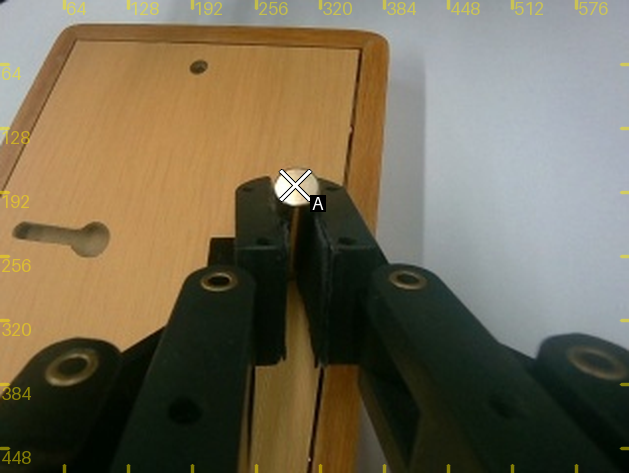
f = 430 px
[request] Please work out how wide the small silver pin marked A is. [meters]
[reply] 0.011 m
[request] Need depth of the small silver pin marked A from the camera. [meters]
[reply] 0.100 m
